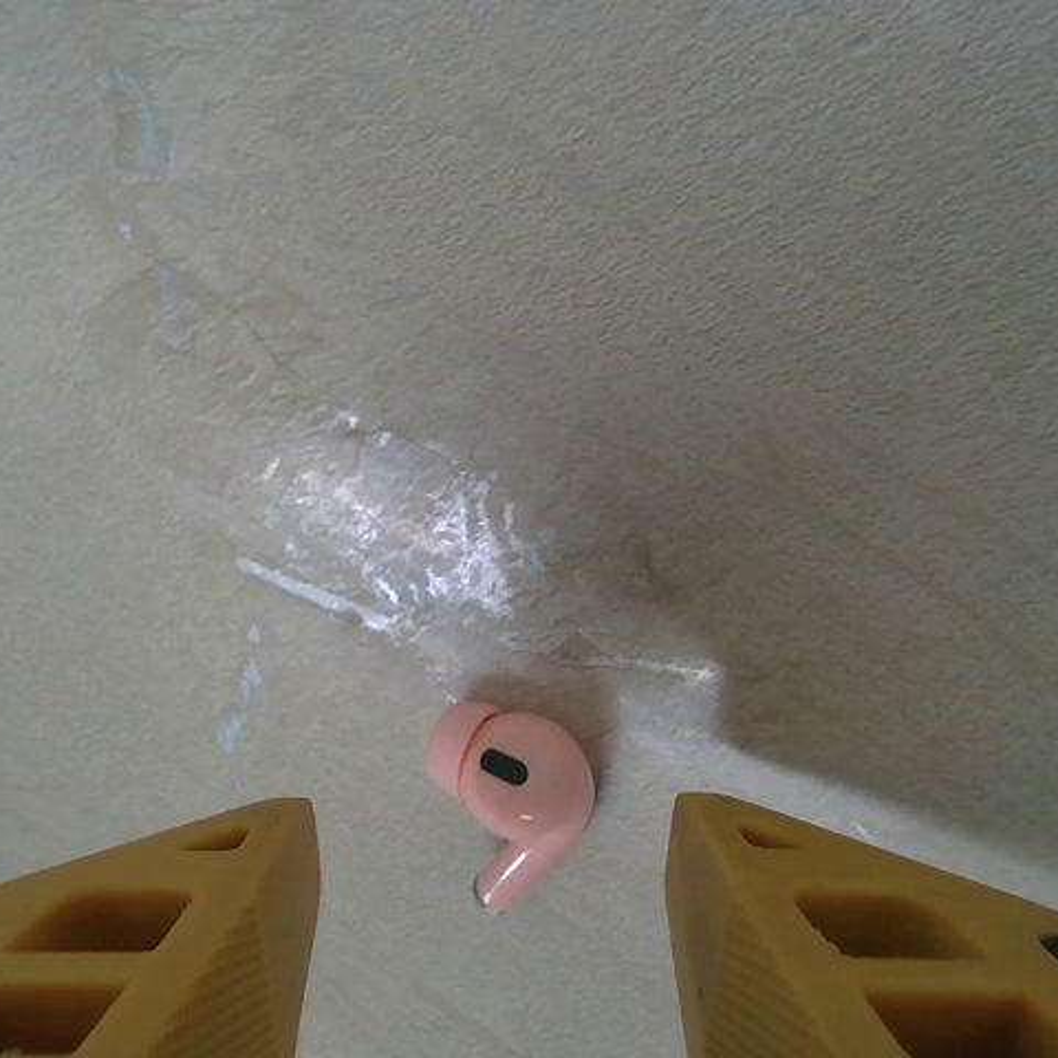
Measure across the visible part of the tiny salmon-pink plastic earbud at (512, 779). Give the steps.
Actual size ≈ 2.4 cm
Endpoints: (485, 705), (547, 872)
Apparent size = sqrt((547 - 485)^2 + (872 - 705)^2) = 178 px
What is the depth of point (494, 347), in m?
0.101
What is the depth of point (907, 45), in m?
0.077
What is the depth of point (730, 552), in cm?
9.8
